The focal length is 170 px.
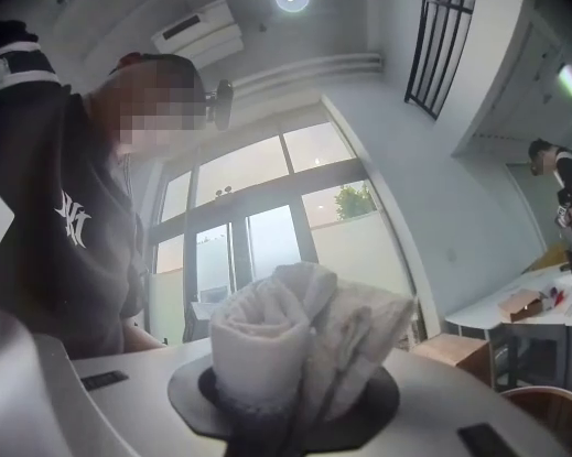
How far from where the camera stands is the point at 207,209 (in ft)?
7.753

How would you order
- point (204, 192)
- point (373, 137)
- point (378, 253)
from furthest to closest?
1. point (204, 192)
2. point (373, 137)
3. point (378, 253)

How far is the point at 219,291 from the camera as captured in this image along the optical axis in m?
1.847

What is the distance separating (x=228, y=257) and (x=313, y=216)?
3.846 feet

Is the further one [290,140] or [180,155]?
[180,155]

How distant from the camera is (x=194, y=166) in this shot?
291.0cm

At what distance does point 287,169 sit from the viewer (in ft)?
7.832

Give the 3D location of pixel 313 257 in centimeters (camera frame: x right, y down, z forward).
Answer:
(30.2, 31.1, 178.5)

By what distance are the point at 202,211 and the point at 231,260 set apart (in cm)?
97.5

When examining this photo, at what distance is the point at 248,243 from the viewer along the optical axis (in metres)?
2.019

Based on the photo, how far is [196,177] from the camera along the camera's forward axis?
2783mm

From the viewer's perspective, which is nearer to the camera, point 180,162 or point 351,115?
point 351,115

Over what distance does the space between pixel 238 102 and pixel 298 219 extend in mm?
2650

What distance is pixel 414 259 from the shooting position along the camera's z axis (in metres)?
1.345

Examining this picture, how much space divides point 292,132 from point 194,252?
2.506 m

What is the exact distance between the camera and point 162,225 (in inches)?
98.21

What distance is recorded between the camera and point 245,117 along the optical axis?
301.5 centimetres

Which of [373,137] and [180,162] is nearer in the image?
[373,137]

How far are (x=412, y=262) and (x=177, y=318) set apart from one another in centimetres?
287.9

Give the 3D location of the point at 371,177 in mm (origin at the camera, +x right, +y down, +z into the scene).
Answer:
(1067, -650, 1939)

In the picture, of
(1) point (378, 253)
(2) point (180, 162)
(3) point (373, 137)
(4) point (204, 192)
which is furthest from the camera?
(2) point (180, 162)

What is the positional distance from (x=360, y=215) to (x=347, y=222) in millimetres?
195

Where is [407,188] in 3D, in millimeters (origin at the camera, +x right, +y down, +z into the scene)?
(1281, -448, 1548)
